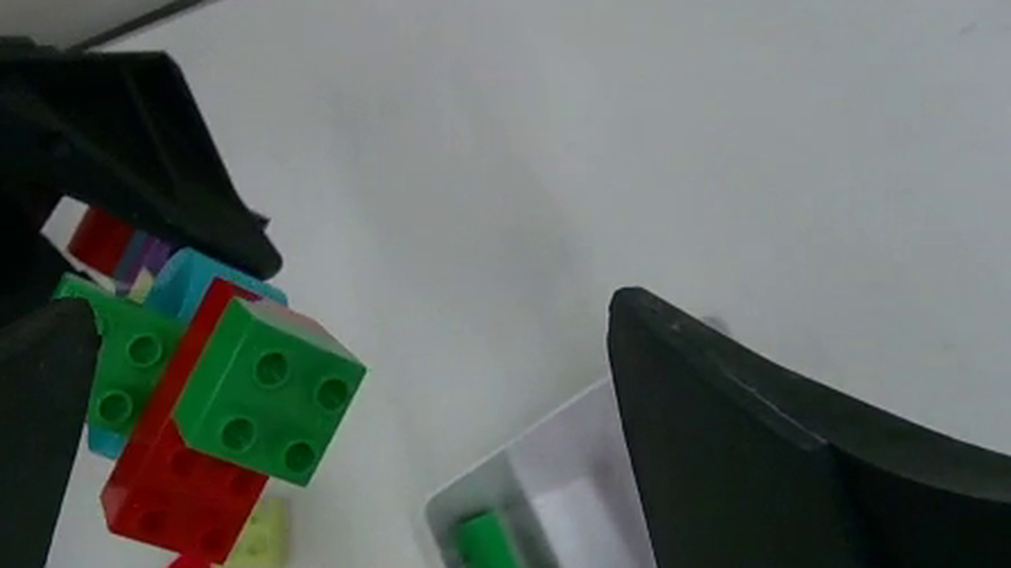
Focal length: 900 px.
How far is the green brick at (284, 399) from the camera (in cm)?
20.9
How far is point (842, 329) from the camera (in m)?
0.468
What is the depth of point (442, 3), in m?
0.668
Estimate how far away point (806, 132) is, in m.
0.536
